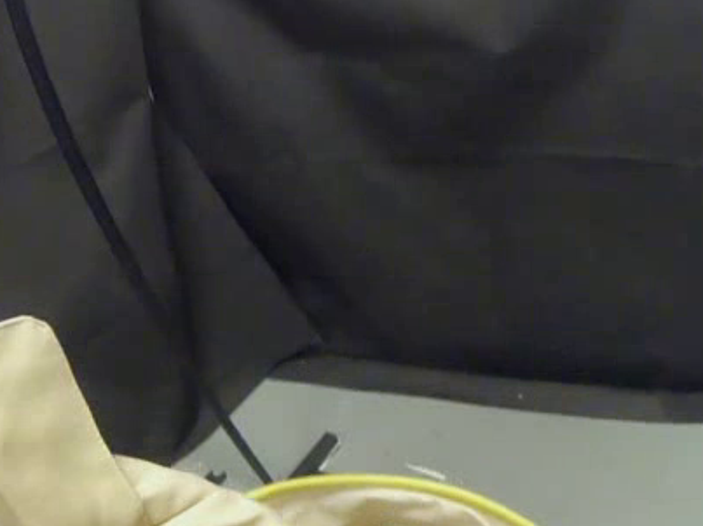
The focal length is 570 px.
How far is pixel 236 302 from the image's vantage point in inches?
42.37

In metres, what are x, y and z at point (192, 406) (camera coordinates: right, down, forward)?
(-0.327, 0.315, 1.056)

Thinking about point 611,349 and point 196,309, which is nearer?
point 611,349

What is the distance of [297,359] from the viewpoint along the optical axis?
44.97 inches

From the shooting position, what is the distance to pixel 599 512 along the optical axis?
743 mm

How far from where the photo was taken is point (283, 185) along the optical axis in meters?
0.932

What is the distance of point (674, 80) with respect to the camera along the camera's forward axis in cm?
63.9

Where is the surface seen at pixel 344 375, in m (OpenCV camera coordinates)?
(-0.016, 0.253, 1.089)

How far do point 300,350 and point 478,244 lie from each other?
0.450m

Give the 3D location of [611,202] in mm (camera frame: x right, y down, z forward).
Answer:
(377, -113, 756)

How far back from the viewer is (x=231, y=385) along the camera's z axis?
3.875ft

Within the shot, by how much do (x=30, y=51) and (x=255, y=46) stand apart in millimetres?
427

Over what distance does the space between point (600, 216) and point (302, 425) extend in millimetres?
692

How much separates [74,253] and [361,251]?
1.596 feet

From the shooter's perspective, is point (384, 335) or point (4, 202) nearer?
point (4, 202)

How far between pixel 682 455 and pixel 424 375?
52.2 centimetres

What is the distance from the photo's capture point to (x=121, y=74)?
0.876 m

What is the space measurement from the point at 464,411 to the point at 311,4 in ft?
2.807

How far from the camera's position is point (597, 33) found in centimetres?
65.3

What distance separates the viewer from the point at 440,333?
978mm
